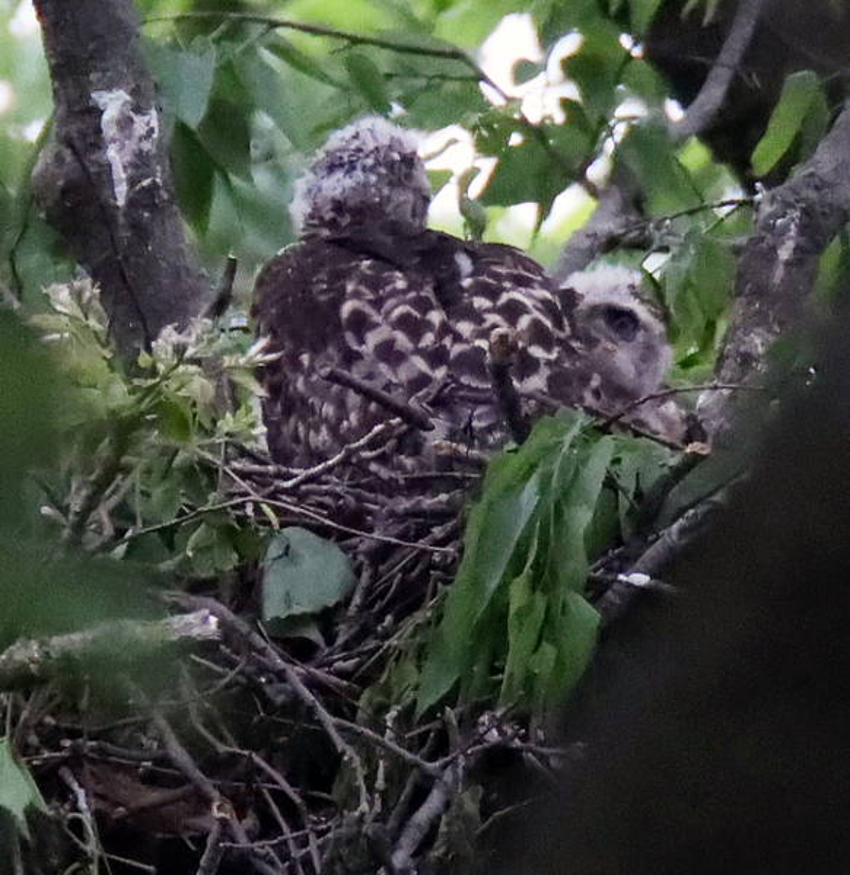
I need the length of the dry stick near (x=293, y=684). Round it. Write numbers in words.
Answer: Twenty-six centimetres
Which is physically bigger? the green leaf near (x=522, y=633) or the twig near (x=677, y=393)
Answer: The twig
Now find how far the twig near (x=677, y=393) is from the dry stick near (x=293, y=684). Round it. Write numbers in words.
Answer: Forty-seven centimetres
